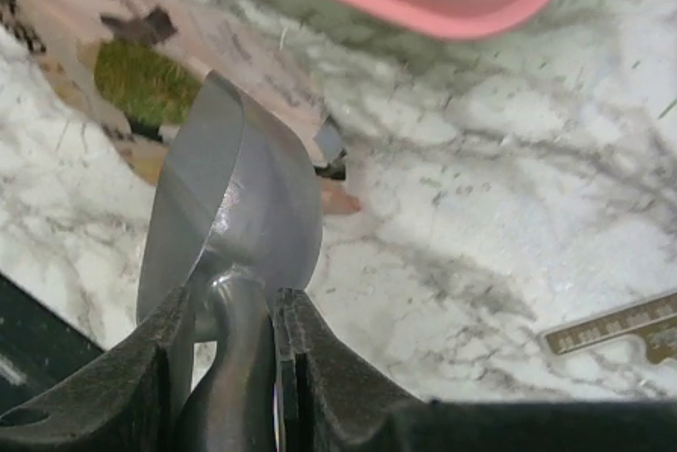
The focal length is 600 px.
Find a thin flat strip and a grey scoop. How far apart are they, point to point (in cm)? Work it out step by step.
Thin flat strip: at (662, 326), depth ≈ 39.5 cm
Grey scoop: at (246, 205), depth ≈ 16.8 cm
Difference in the image plane ≈ 28.2 cm
Depth difference = 39.5 - 16.8 = 22.7 cm
Total distance = √(difference in the image plane² + depth difference²) = √(28.2² + 22.7²) = 36.2 cm
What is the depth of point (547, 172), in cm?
42.9
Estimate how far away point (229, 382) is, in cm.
11.4
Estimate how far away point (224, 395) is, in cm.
11.0
